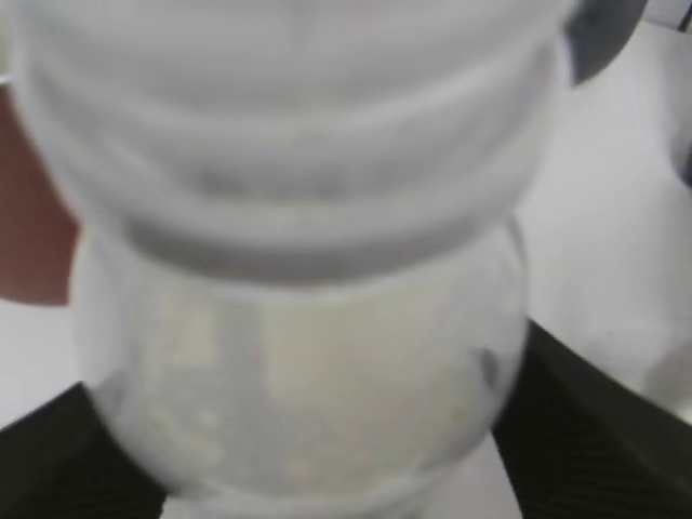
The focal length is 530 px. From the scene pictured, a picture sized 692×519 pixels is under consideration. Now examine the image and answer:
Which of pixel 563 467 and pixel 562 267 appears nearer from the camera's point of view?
pixel 563 467

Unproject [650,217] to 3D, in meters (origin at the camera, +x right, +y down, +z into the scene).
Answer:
(0.112, -0.008, 0.199)

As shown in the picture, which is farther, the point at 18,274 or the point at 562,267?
the point at 562,267

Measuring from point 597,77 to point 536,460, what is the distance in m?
0.211

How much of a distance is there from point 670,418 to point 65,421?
0.086 meters

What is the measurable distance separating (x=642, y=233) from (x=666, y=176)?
1.34 inches

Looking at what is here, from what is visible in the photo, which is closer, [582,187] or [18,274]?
[18,274]

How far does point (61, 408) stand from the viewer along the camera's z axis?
81 mm

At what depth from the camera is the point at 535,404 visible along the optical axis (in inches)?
3.62

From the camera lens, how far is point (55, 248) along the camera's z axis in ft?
0.459

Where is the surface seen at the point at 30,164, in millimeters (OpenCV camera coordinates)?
(-71, -17, 120)

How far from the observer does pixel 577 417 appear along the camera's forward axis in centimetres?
7.7

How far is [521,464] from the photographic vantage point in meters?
0.100

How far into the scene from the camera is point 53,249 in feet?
0.459

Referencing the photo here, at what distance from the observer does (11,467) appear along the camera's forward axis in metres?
0.066

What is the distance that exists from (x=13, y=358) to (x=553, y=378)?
15.0 cm

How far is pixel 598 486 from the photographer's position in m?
0.071
